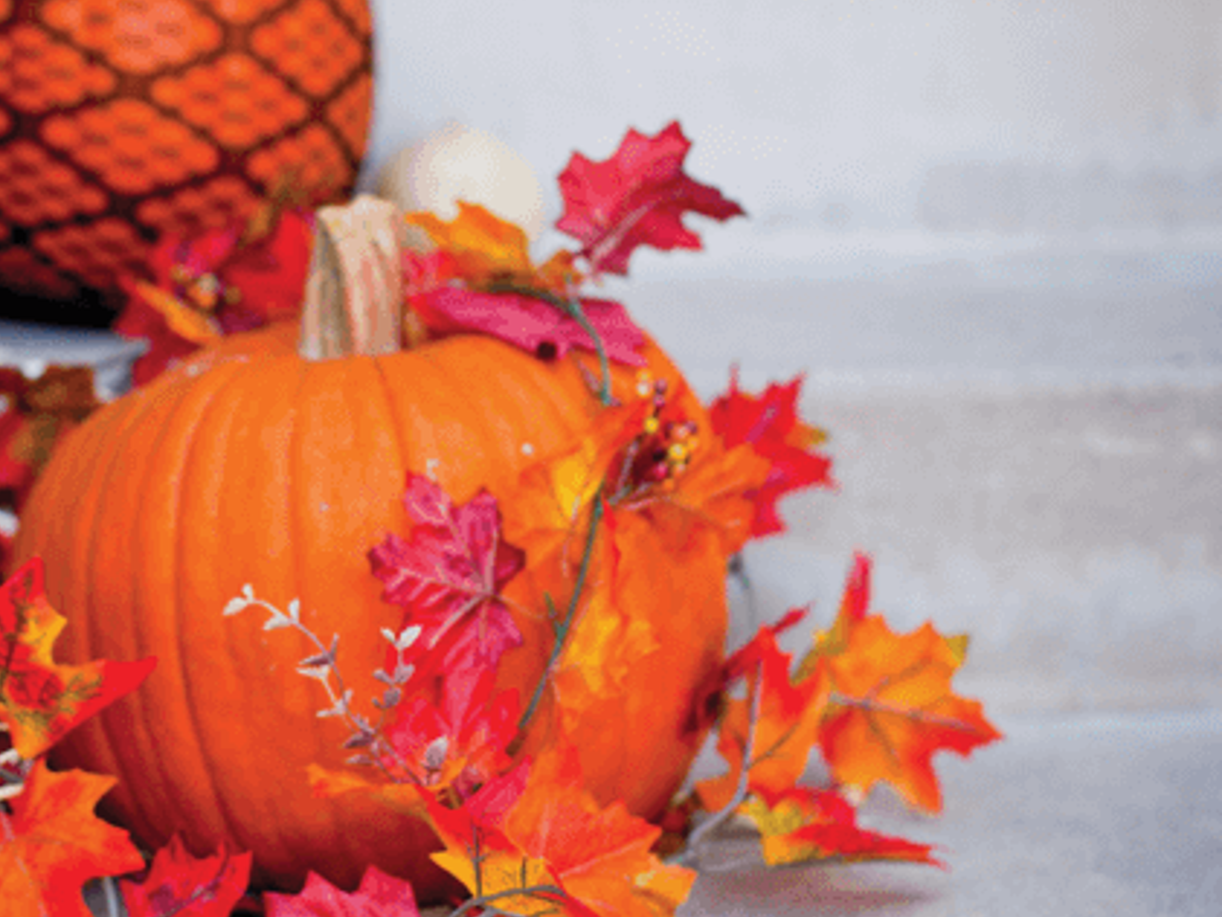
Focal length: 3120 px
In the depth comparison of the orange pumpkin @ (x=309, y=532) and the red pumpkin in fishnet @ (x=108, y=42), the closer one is the orange pumpkin.
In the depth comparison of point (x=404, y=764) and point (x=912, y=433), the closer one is point (x=404, y=764).
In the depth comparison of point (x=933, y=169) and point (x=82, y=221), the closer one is point (x=82, y=221).
